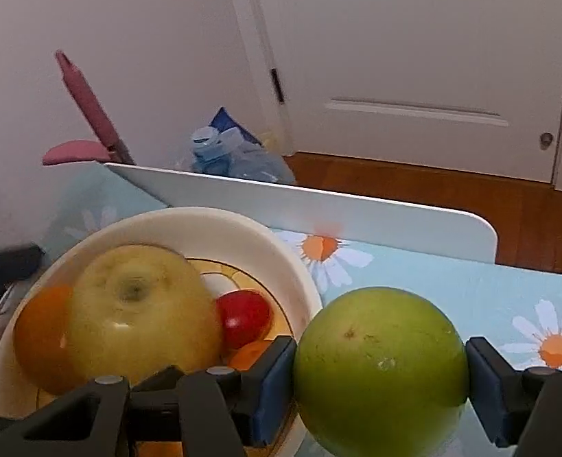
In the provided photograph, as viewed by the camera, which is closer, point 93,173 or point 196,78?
point 93,173

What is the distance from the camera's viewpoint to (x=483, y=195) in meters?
1.281

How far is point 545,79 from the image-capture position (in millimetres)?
1020

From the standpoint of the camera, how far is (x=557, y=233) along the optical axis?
1.143 metres

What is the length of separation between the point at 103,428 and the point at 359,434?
0.061 metres

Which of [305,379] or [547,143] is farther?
[547,143]

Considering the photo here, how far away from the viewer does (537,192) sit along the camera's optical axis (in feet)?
4.072

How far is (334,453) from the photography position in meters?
0.121

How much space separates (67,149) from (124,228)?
0.926 feet

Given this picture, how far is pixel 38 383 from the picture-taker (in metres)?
0.248

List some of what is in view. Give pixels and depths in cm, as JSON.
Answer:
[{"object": "green apple", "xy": [379, 377], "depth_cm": 10.8}]

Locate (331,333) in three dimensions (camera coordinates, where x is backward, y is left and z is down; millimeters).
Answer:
(-118, -11, 25)

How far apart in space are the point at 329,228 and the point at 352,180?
45.51 inches

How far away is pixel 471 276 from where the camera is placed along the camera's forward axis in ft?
0.864

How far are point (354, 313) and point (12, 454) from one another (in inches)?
3.19

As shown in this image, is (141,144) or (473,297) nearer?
(473,297)

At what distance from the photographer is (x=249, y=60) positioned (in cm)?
134.0

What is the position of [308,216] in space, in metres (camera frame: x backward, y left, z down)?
(-0.300, -0.016, -0.007)
